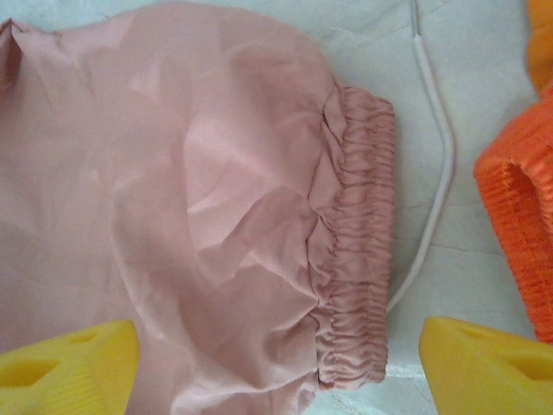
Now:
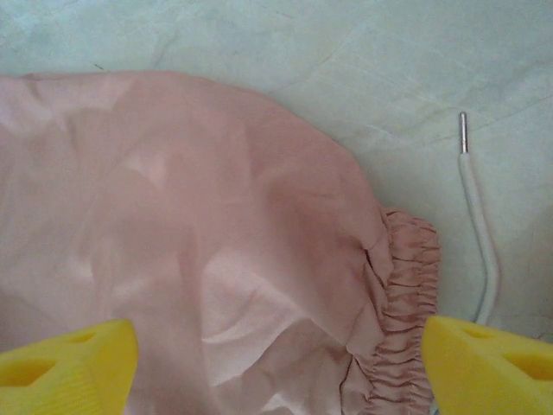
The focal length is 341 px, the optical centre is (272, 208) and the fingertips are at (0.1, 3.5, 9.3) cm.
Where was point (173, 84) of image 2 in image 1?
[164, 7]
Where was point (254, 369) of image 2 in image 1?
[234, 237]
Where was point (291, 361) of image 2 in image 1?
[265, 228]
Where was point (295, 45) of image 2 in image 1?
out of view
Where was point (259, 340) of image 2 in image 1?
[236, 206]
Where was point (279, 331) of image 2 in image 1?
[253, 198]
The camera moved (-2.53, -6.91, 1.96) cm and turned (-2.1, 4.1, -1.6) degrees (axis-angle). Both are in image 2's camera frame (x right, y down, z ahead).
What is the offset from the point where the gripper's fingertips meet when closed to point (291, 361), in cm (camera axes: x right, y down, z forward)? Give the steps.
In image 1: (265, 228)
Lens distortion: small
Corrected for the turn = (265, 228) rotated by (2.1, -4.1, 1.6) degrees = (240, 215)
Shift in y = 215 - 361 = -146 px
Pixels from centre = 215 - 208 = 7 px
Depth = (focal length * move down - pixels from centre * move ahead) / shift = (341 * (-6.91) - 7 * 1.96) / (-146) = (-2356.31 - 13.72) / (-146) = -2370.03 / (-146) = 16.2 cm
Right of the camera = (x - centre x) * depth / focal length = (291 - 272) * 16.2 / 341 = 0.9 cm
Down from the camera = (y - centre y) * depth / focal length = (361 - 208) * 16.2 / 341 = 7.3 cm
From the fingertips = (right, down, depth) - fingertips = (0.9, 7.3, 16.2) - (0.1, 3.5, 9.3) = (0.8, 3.8, 6.9) cm
Is that point where the fingertips would close? no
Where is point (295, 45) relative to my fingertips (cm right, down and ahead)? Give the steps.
In image 1: out of view, so can't triangulate
Estimated depth: about 18.8 cm
Right of the camera = (x - centre x) * depth / focal length = (295 - 272) * 18.8 / 341 = 1.3 cm
Down from the camera = (y - centre y) * depth / focal length = (45 - 208) * 18.8 / 341 = -9.0 cm
From the fingertips = (right, down, depth) - fingertips = (1.3, -9.0, 18.8) - (0.1, 3.5, 9.3) = (1.2, -12.5, 9.5) cm
Is that point where the fingertips would close? no
